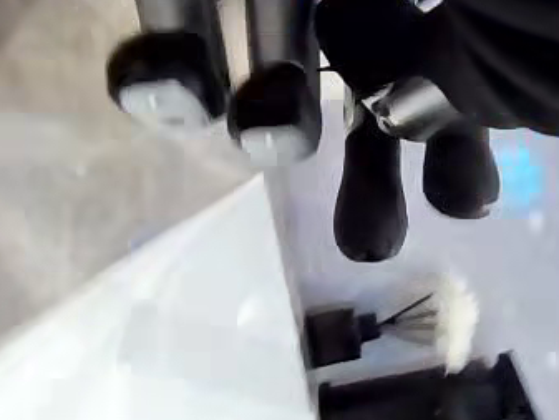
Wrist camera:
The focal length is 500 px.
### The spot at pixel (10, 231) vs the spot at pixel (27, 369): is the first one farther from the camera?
No

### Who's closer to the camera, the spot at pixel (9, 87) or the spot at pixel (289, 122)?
The spot at pixel (289, 122)

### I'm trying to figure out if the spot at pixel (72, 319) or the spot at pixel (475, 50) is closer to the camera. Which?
The spot at pixel (475, 50)

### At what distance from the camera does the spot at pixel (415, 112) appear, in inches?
Around 3.4 inches

